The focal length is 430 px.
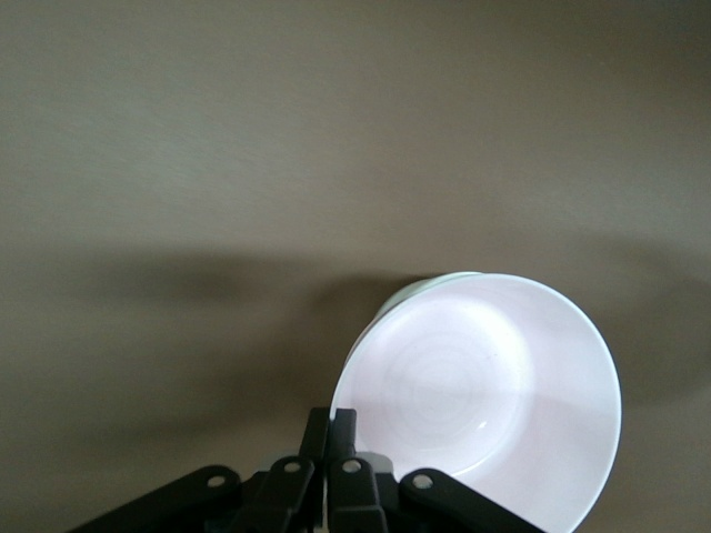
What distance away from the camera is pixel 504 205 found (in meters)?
0.316

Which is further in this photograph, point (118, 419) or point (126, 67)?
point (118, 419)

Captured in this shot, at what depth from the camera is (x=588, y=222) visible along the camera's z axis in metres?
0.341

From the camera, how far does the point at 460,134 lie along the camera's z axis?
297 millimetres

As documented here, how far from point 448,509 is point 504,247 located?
0.823 ft

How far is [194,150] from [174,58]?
51 millimetres

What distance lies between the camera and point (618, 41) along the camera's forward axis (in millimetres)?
323

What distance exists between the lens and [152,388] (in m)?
0.263

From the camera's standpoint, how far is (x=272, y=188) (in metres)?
0.266

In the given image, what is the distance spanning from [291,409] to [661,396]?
0.342 meters

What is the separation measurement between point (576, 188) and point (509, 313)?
19.7 cm

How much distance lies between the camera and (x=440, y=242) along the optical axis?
0.305 metres

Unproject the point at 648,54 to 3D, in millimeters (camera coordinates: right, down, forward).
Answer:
(225, -169, 333)

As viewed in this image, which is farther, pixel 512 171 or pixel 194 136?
pixel 512 171

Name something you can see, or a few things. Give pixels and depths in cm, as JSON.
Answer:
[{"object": "pink bowl", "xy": [490, 388], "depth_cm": 20.0}]

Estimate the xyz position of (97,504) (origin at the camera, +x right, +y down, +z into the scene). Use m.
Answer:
(-0.161, 0.144, 0.263)

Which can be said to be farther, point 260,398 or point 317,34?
point 260,398

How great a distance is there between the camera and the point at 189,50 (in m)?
0.241
